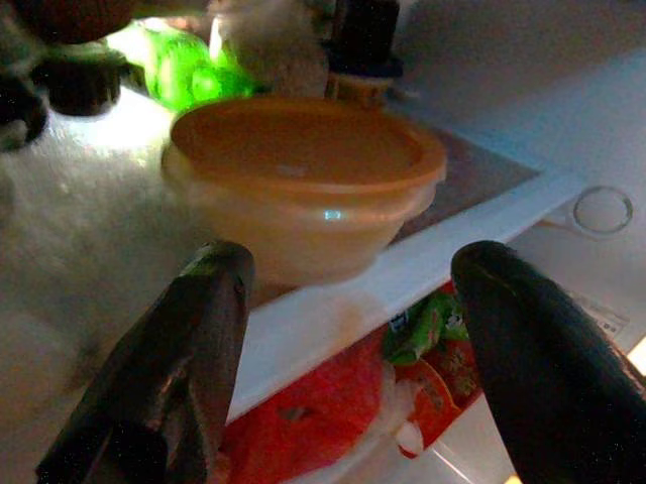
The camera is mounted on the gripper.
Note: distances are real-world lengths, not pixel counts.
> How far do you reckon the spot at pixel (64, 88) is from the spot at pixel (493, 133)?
15.5 inches
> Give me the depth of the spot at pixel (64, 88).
13.0 inches
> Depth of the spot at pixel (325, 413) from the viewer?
11.8 inches
